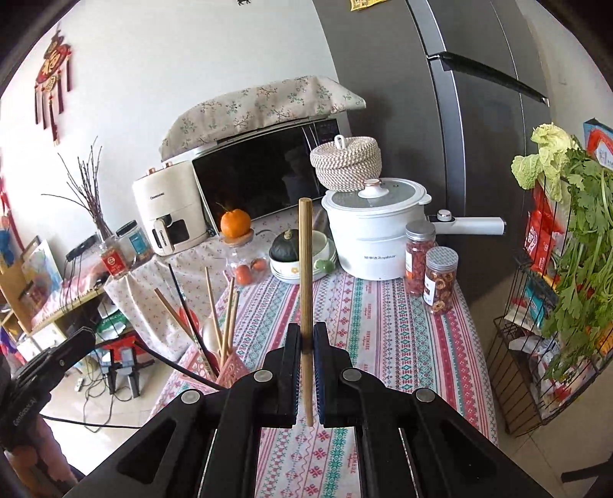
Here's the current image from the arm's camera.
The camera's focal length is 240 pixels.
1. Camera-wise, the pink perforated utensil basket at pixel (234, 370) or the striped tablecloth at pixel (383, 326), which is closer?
pink perforated utensil basket
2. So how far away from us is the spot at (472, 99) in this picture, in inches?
13.7
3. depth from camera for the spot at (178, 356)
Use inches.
30.1
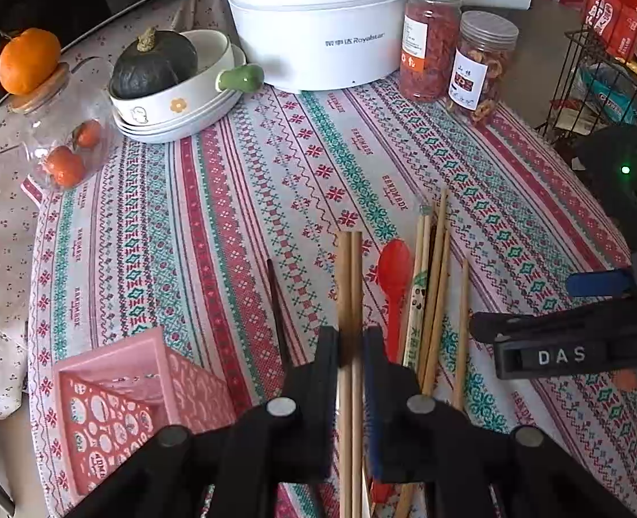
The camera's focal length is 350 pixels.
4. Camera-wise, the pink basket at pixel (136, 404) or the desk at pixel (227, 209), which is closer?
pink basket
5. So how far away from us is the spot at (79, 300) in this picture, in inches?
10.6
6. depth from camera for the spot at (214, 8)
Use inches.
19.5
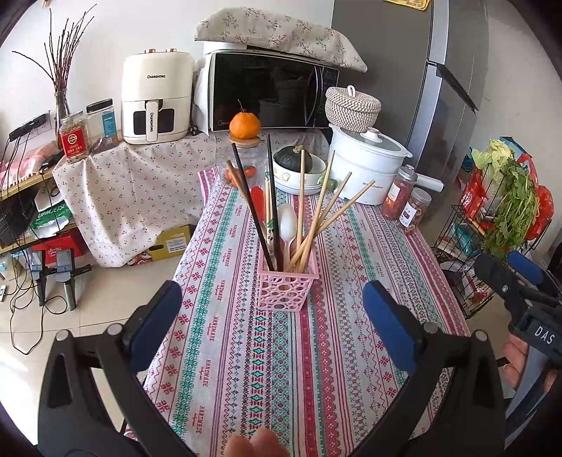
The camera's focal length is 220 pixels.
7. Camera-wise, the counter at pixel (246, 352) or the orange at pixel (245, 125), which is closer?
counter
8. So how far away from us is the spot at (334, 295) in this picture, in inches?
13.6
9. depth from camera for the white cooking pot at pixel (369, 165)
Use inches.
19.2
